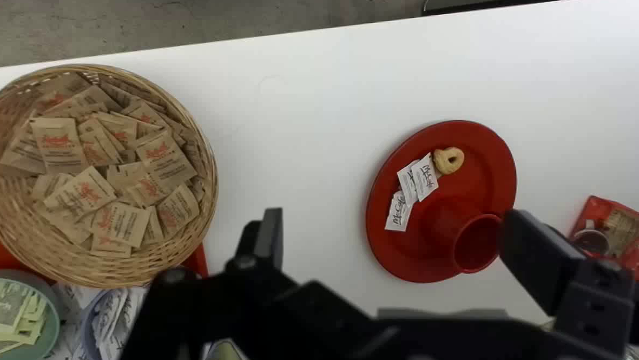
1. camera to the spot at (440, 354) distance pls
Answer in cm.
7.9
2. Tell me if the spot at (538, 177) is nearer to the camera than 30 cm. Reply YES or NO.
NO
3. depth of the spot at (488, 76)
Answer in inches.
23.1
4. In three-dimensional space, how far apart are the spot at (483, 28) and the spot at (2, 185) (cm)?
62.7
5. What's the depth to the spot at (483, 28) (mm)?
561
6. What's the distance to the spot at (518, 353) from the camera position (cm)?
8.6
